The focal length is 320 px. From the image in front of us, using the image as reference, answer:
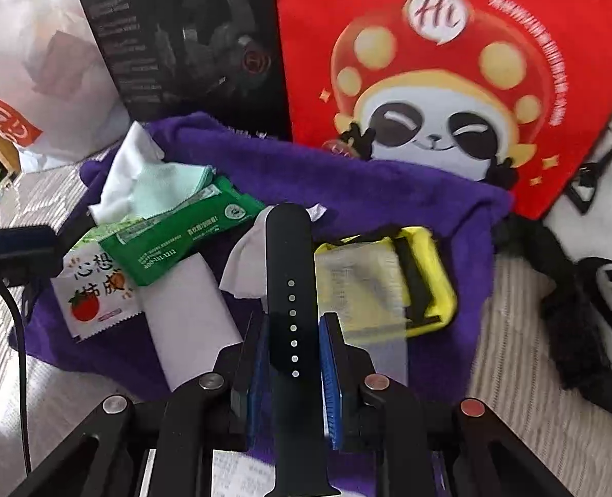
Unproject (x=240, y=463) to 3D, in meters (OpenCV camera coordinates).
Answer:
(-0.040, 0.137, 0.163)

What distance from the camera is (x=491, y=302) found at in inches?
8.29

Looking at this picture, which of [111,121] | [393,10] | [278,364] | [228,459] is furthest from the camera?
[111,121]

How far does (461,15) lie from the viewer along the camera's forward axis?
0.412 feet

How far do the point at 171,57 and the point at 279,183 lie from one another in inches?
6.10

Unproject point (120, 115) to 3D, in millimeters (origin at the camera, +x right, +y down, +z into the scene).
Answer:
(-227, -163, 314)

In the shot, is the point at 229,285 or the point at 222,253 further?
the point at 222,253

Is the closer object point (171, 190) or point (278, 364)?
point (278, 364)

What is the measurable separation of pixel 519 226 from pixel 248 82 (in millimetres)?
254

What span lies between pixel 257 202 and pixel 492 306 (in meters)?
0.208

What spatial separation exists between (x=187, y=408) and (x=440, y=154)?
21.7 cm

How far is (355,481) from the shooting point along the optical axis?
127 millimetres

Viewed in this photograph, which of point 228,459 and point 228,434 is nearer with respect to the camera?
point 228,434

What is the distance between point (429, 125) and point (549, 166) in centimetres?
9.8

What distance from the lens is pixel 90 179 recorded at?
0.825 ft

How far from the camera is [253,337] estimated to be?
0.331 ft

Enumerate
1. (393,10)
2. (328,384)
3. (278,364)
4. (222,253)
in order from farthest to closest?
(222,253), (393,10), (278,364), (328,384)

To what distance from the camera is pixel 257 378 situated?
0.279 feet

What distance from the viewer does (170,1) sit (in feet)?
0.571

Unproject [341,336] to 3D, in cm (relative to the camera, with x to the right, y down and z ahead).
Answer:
(1.2, 3.0, 10.6)

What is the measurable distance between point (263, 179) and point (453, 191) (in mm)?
155

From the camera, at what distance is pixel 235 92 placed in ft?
0.807

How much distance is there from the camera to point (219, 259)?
0.222 meters
